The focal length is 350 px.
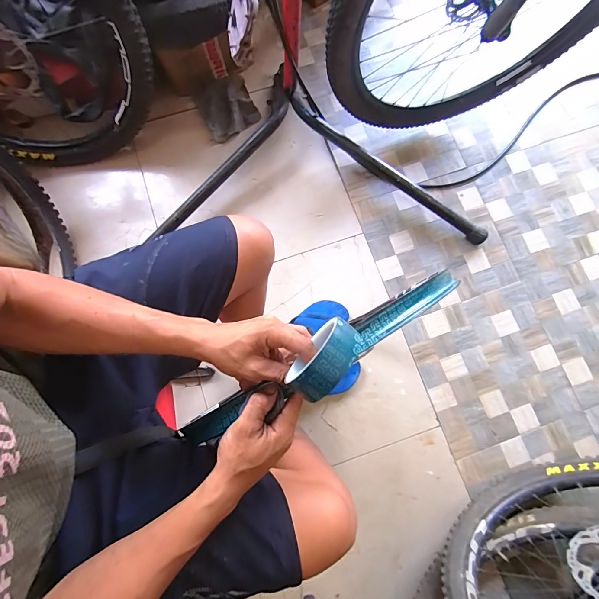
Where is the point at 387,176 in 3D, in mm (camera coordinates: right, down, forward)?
(263, -368, 1037)

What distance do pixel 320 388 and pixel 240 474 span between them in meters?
0.15

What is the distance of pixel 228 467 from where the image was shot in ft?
1.24

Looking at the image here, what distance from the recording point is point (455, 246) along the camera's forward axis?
3.486ft

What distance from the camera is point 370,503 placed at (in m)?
0.92

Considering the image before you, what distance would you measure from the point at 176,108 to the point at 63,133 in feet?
1.33

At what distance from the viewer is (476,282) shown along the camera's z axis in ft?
3.41

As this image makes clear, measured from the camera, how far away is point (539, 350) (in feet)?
3.31

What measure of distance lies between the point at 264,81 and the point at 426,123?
0.55m

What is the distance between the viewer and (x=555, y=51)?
2.983 feet

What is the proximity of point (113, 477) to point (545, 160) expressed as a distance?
4.585 ft

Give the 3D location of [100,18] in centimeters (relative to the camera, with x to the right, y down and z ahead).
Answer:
(-44.5, -62.8, 77.4)

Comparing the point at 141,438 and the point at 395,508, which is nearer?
the point at 141,438

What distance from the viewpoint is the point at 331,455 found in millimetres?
937

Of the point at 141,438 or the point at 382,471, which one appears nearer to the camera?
the point at 141,438

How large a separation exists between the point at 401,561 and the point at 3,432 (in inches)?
38.68

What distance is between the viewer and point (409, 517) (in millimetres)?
916

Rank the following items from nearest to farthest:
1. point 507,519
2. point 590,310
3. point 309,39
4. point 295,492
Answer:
point 295,492 → point 507,519 → point 590,310 → point 309,39

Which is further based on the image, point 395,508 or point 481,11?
point 395,508

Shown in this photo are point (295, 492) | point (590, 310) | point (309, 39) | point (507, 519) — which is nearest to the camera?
point (295, 492)

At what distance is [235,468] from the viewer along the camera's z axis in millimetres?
377

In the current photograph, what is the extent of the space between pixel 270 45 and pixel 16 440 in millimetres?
1299

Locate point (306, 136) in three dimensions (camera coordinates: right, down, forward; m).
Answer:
(0.022, -0.526, 1.118)
